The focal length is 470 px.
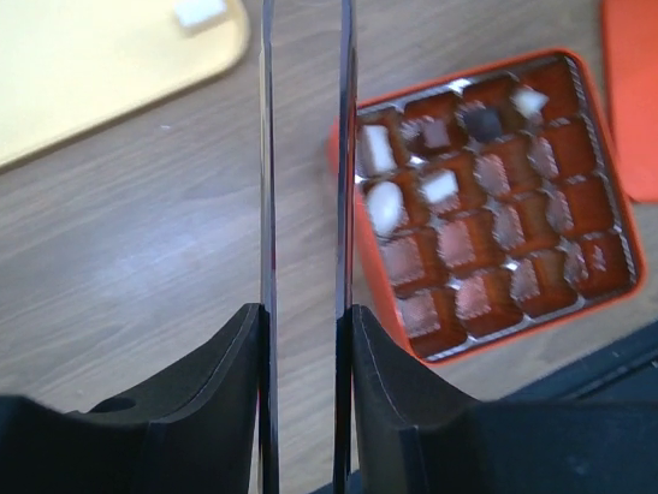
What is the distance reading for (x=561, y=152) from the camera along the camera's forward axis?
0.360 meters

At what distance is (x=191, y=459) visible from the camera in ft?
0.202

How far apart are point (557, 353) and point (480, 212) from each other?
136 millimetres

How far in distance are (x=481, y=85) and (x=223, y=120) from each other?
0.627 ft

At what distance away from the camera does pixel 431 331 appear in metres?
0.362

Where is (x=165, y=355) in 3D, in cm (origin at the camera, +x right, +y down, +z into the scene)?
(-12.3, 8.1, 35.1)

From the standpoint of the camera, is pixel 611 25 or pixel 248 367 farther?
pixel 611 25

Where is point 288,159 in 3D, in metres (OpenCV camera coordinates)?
(-0.031, -0.067, 0.362)

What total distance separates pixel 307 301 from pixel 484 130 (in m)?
0.183

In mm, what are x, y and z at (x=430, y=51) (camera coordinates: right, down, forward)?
(80, -155, 375)

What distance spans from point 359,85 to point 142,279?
0.728 feet

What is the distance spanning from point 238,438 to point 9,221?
33.6 cm

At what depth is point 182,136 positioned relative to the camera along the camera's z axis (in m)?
0.354

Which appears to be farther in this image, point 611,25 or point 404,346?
point 611,25

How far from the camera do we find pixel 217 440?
74mm

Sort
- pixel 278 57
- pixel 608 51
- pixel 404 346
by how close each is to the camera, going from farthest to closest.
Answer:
1. pixel 608 51
2. pixel 278 57
3. pixel 404 346

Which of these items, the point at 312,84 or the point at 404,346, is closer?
the point at 404,346

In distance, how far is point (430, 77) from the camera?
0.374 m

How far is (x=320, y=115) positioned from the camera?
36.5 centimetres

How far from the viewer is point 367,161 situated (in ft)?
1.133

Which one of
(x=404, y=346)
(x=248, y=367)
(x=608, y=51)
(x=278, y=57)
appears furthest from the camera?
(x=608, y=51)

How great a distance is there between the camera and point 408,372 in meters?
0.089

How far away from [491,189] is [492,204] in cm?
1.2
